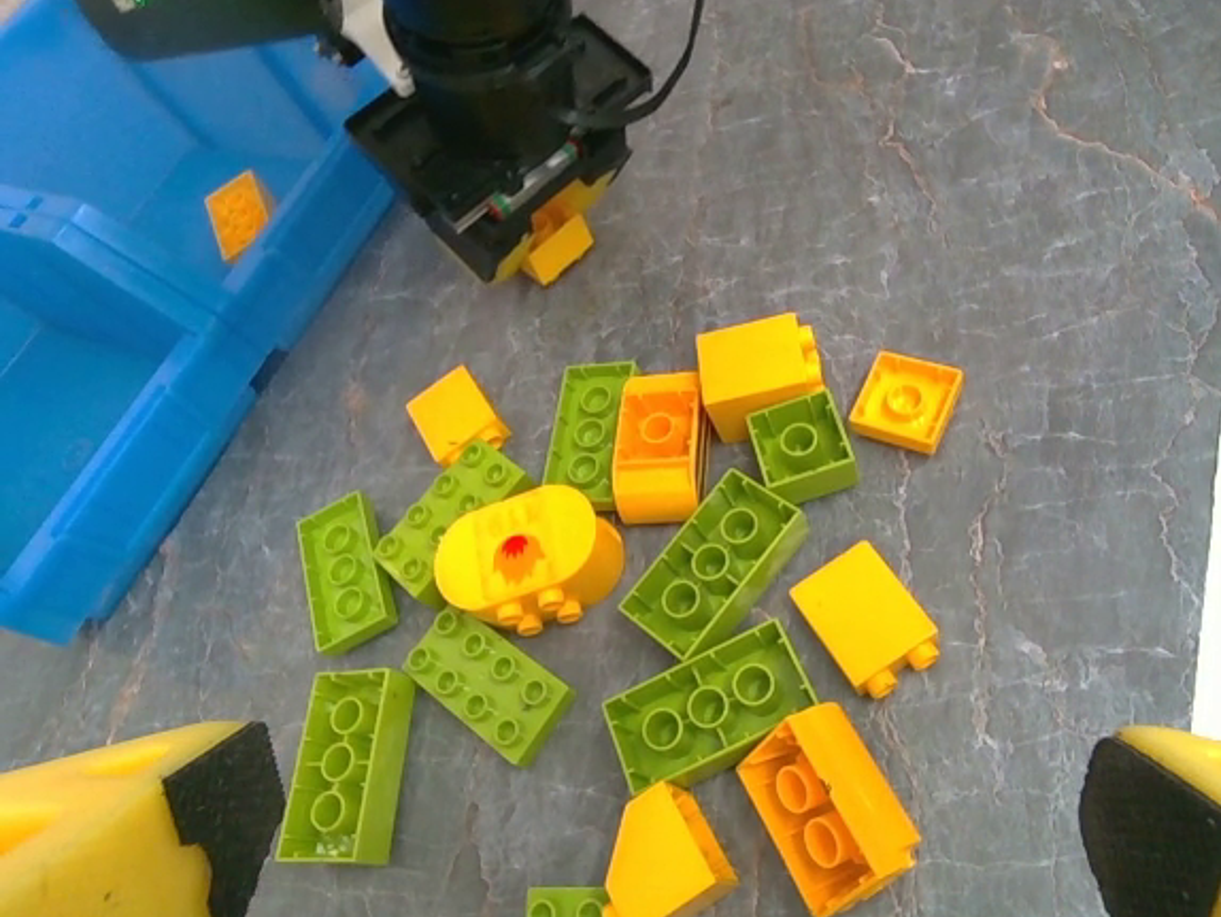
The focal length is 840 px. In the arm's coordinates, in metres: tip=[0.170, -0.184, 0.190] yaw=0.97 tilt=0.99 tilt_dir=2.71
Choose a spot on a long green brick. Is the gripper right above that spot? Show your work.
Long green brick: pixel (745, 530)
Spot straight below the gripper: (841, 860)
Offset right in the image ≈ -0.023 m
Offset up in the image ≈ 0.106 m
Image right, in the arm's axes = (cos(yaw), sin(yaw)) = (cos(0.97), sin(0.97)) = (0.565, 0.825)
Image up, in the arm's axes = (-sin(yaw), cos(yaw)) = (-0.825, 0.565)
Move = offset right · image right + offset up · image up = -0.023 · (0.565, 0.825) + 0.106 · (-0.825, 0.565) = (-0.100, 0.041) m
New position = tip + move = (0.170, -0.184) + (-0.100, 0.041) = (0.070, -0.143) m
Length of the move = √((-0.100)² + 0.041²) = 0.108 m
Lined up (within 0.02 m)? 0.108 ≥ 0.02, so no
